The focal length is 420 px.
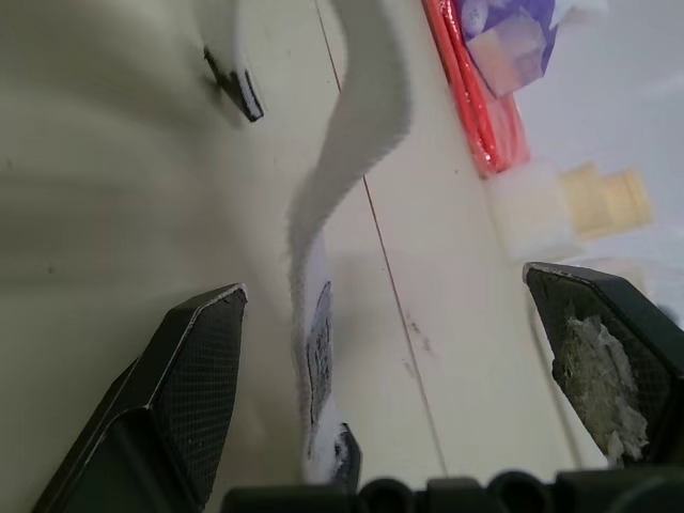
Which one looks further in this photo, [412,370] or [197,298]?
[412,370]

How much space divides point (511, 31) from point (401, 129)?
440 millimetres

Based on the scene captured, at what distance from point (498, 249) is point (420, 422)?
0.889ft

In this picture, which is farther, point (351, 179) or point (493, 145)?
point (493, 145)

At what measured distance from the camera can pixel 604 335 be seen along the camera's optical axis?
0.231 ft

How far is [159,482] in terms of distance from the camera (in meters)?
0.063

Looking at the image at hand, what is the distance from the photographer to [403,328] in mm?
192

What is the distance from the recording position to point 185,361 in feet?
0.223

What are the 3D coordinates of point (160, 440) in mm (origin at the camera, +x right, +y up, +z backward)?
(-27, -27, -61)

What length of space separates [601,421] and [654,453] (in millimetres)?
10

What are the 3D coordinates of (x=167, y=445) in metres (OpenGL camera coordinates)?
(-0.027, -0.028, -0.062)

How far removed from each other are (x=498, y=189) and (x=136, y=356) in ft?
1.383

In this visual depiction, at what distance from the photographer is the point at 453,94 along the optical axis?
1.401 feet

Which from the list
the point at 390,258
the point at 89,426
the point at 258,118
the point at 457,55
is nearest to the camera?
the point at 89,426

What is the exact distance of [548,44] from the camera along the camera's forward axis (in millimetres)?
445

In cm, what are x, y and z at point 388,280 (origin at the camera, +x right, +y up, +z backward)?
(2.0, -1.0, -19.5)

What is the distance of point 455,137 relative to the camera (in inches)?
15.70

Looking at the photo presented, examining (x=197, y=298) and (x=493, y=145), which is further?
(x=493, y=145)

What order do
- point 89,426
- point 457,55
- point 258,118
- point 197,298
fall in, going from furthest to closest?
1. point 457,55
2. point 258,118
3. point 197,298
4. point 89,426

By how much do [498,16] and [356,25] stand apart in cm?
42.3

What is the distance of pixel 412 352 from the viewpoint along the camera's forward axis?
0.192 meters

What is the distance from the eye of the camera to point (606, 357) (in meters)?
0.070

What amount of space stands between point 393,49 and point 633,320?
5.9cm
